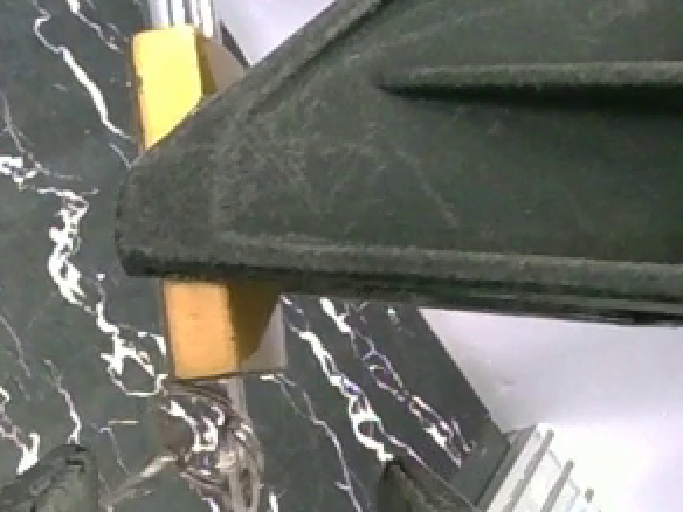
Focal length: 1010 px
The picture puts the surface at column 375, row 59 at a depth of 121 mm.
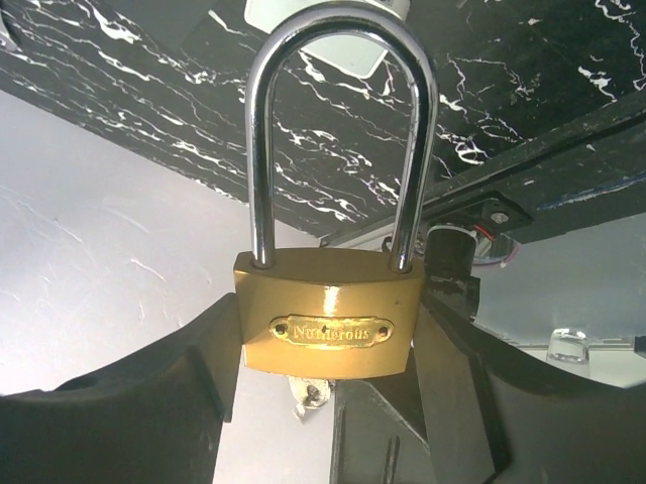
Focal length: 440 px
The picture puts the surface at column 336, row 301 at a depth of 135 mm.
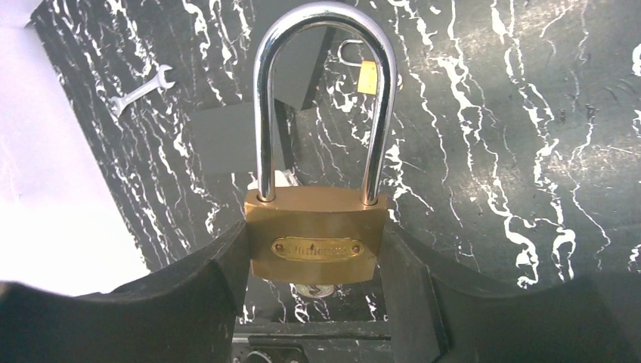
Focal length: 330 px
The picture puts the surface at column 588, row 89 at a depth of 311 mm.
